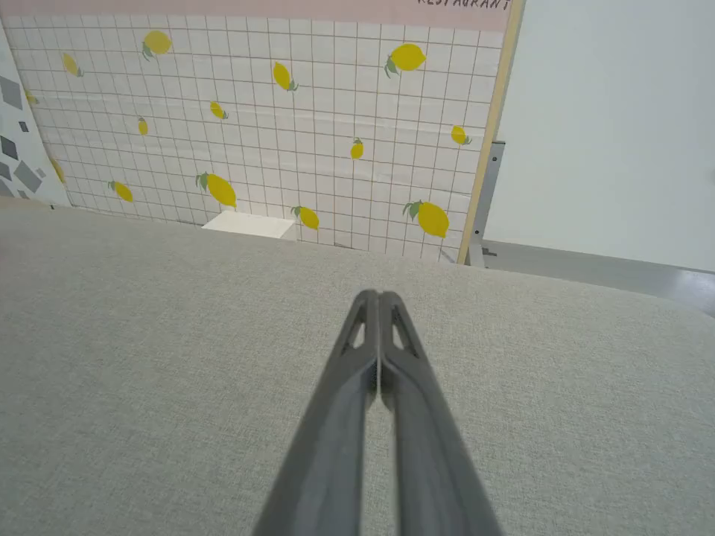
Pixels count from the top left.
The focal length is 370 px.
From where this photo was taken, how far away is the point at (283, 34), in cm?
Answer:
about 78.3 centimetres
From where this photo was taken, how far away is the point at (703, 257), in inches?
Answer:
about 38.7 inches
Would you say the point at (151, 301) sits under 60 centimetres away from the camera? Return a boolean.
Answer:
true
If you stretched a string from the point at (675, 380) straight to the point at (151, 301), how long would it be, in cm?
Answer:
about 47.0 centimetres
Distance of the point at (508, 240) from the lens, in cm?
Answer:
about 109.5 centimetres
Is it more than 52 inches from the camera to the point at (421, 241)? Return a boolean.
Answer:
false
